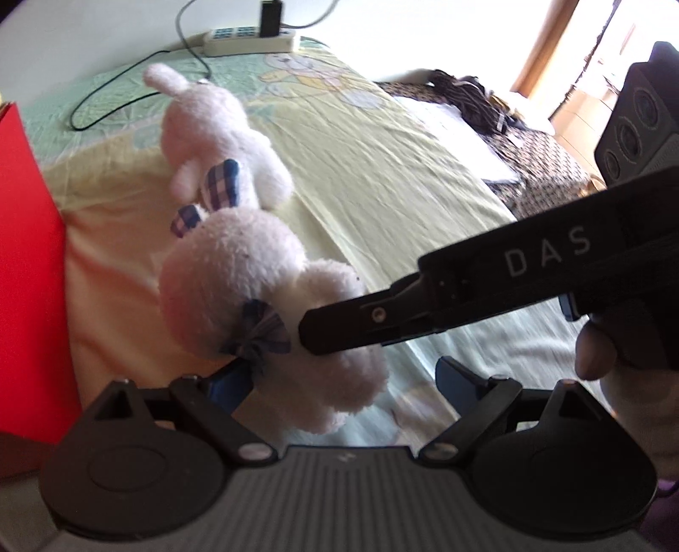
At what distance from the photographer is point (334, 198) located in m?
0.259

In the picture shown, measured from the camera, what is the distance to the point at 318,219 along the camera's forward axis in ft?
0.790

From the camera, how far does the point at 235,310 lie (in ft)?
0.379

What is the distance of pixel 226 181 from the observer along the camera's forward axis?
165 mm

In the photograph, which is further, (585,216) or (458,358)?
(458,358)

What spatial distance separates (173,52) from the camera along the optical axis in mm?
387

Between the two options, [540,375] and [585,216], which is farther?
[540,375]

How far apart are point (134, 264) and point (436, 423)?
22.6 centimetres

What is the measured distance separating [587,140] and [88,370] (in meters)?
2.653

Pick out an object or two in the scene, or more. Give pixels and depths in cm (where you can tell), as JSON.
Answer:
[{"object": "black cable", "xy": [100, 85]}, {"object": "yellow-green sheet", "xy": [424, 178], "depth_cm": 30.2}, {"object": "red box", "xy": [30, 254]}, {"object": "plaid bow", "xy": [259, 331], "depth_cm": 12.0}, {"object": "power strip", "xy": [251, 40], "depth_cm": 39.0}]

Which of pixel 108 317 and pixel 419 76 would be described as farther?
pixel 419 76

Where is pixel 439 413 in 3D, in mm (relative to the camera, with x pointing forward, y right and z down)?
(178, 55, 80)

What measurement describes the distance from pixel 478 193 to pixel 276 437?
29.8cm

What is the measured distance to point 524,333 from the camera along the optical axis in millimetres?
227

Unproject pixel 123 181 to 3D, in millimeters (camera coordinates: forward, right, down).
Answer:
(221, -204, -91)

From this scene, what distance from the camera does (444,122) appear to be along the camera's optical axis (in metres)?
0.628

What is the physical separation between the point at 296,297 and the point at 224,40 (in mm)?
512

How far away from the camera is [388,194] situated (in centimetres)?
27.6
